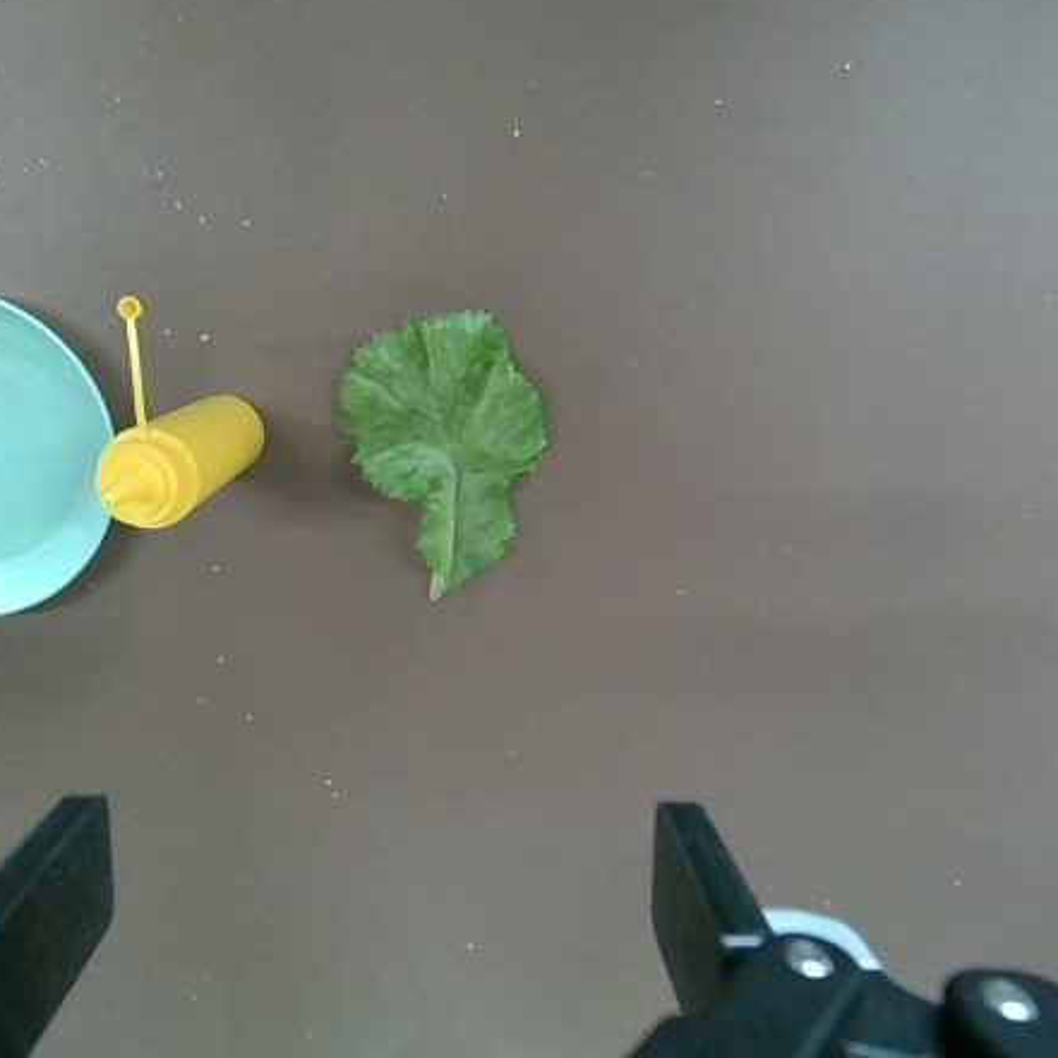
[request] Which side of the yellow squeeze bottle near (166, 464) is the inner side, facing the leaf, in the image, right or left?
A. right
B. left
[reply] A. right
[request] In a mirror-image copy of this photo, is the yellow squeeze bottle near (166, 464) to the right or left of the leaf?
A. right
B. left
[reply] A. right
